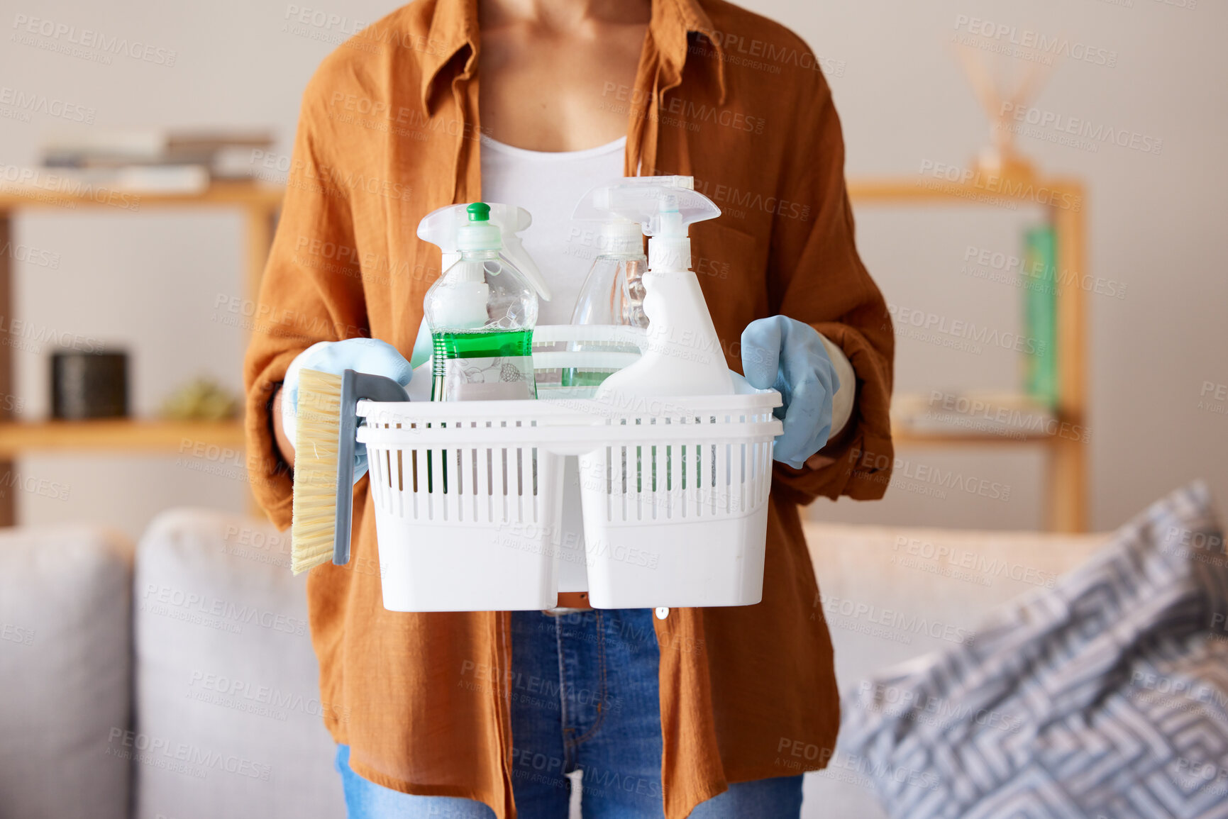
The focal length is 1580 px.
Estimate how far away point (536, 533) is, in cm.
110.7
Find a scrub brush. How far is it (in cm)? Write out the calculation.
Pixel: (329, 461)
Edges: (310, 567), (347, 371)
Size in the image = sqrt((347 - 310)**2 + (567 - 371)**2) = 199 px
Real size ~ 14.3 cm
Distance = focal length * real size / size in the image = 1580 * 14.3 / 199 = 113.5 cm
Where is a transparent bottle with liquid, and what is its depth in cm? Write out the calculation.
Pixel: (482, 305)
Edges: (479, 201), (484, 398)
Size in the image = sqrt((484 - 479)**2 + (398 - 201)**2) = 197 px
Real size ~ 14.0 cm
Distance = focal length * real size / size in the image = 1580 * 14.0 / 197 = 112.3 cm
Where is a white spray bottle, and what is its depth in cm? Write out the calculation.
Pixel: (668, 292)
Edges: (656, 177), (678, 393)
Size in the image = sqrt((678 - 656)**2 + (393 - 177)**2) = 217 px
Real size ~ 15.3 cm
Distance = focal length * real size / size in the image = 1580 * 15.3 / 217 = 111.4 cm
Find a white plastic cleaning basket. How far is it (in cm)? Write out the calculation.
Pixel: (516, 491)
Edges: (372, 498), (770, 484)
Size in the image = sqrt((770 - 372)**2 + (498 - 484)**2) = 398 px
Real size ~ 27.7 cm
Distance = focal length * real size / size in the image = 1580 * 27.7 / 398 = 110.0 cm
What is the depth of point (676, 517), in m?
1.100
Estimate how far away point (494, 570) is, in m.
1.112
